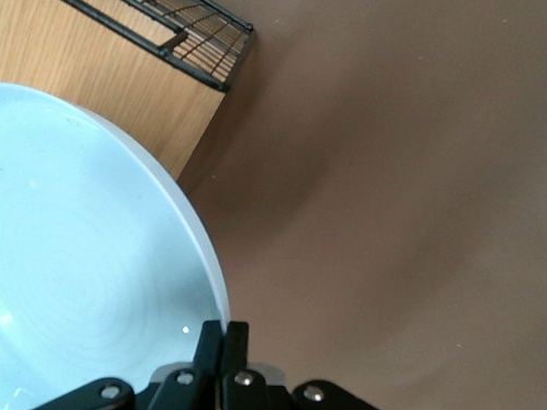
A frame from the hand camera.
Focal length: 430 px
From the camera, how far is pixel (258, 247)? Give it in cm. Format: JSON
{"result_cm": 50.9}
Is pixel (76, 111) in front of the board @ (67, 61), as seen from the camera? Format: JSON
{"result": true}
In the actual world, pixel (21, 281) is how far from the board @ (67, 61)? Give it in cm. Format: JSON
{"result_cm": 13.6}
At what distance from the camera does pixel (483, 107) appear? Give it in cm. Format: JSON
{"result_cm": 42.6}
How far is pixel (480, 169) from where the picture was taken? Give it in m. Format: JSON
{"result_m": 0.458}
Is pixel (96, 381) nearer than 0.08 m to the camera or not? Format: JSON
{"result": false}
